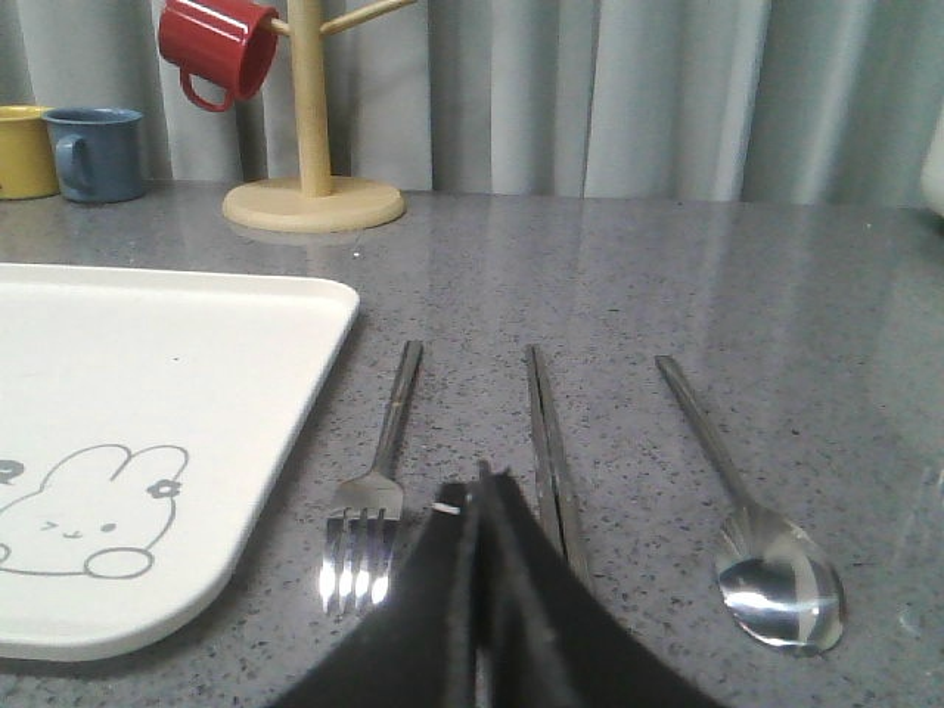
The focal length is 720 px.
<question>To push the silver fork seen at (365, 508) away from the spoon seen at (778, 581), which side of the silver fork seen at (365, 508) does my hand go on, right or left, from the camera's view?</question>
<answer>right</answer>
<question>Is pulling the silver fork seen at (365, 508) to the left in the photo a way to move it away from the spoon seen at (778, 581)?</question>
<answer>yes</answer>
